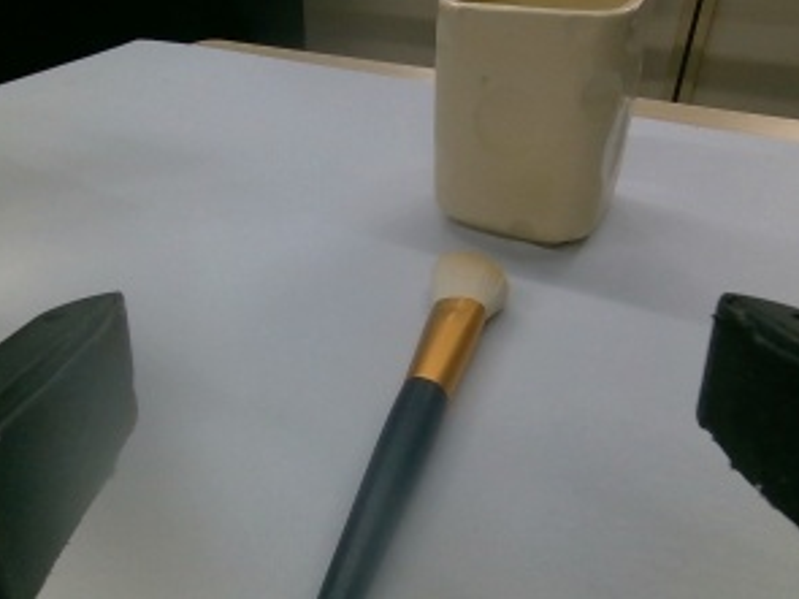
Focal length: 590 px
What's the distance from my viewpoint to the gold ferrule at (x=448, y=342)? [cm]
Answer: Approximately 21.4 cm.
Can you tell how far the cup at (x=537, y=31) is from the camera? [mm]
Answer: Depth: 229 mm.
